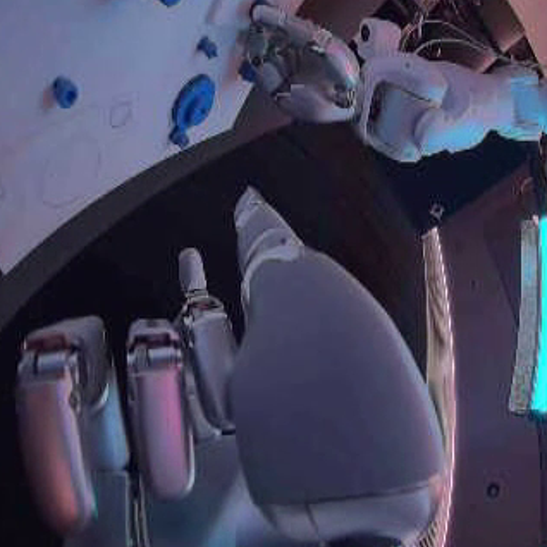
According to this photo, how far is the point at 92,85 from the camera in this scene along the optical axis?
0.121 m

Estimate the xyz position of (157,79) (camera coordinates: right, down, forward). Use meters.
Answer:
(-0.108, -0.153, 0.179)

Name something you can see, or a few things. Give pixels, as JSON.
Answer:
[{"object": "board", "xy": [21, 40]}]

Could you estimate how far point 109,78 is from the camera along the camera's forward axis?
13.1 centimetres

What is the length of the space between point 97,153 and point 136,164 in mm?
72

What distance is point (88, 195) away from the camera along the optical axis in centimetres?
19.7

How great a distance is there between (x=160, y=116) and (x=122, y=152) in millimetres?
54

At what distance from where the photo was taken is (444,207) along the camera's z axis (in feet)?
7.652

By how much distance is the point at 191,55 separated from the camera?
192 mm

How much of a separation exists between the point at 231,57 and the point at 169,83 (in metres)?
0.095

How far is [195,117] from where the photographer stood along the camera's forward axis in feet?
0.830

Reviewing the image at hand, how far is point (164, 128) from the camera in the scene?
244 mm

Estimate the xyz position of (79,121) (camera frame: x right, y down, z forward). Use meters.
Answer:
(-0.152, -0.103, 0.132)

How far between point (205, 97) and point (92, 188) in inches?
6.10

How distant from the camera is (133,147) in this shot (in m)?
0.218
